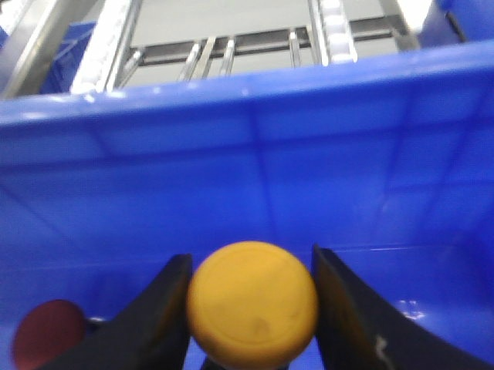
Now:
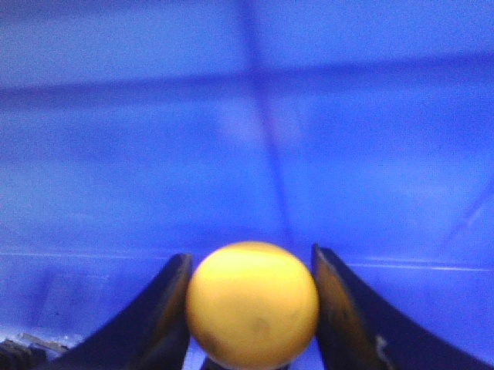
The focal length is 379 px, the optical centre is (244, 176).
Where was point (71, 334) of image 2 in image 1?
hidden
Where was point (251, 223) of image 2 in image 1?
[251, 232]
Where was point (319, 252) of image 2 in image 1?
on the gripper
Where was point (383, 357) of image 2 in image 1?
on the gripper
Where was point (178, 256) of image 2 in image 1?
on the gripper
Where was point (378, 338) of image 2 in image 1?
on the gripper
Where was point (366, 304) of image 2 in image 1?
on the gripper
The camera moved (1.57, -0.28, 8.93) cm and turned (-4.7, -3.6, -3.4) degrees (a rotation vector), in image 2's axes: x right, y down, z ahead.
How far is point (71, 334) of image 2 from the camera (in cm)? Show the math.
Match in image 1: hidden, so can't triangulate
Depth ≈ 19.5 cm
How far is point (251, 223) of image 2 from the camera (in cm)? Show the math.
Match in image 1: (251, 232)
Lens distortion: small
Corrected for the turn = (251, 232) rotated by (4.7, 3.6, 3.4) degrees = (272, 202)
Shift in x = 272 − 251 = 21 px
Pixels from centre = 272 − 244 = 28 px
Depth = (focal length × move right − pixels from centre × move ahead) / shift = (379 × 1.57 − 28 × 8.93) / 21 = (595.03 − 250.04) / 21 = 344.99 / 21 = 16.4 cm
